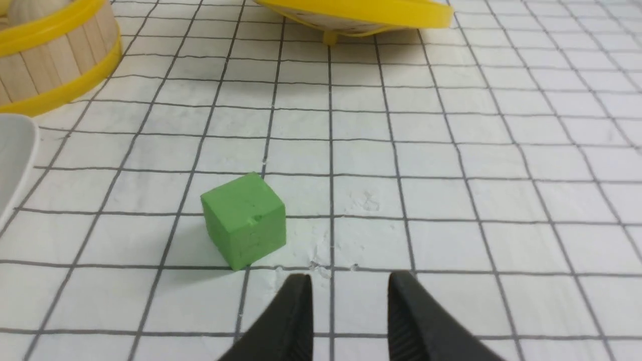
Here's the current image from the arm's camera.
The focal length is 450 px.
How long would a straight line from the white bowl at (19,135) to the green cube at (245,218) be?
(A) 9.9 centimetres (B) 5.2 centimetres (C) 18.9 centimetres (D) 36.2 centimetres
(C) 18.9 centimetres
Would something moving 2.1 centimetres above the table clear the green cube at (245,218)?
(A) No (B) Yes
(A) No
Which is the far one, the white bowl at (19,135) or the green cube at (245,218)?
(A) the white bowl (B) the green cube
(A) the white bowl
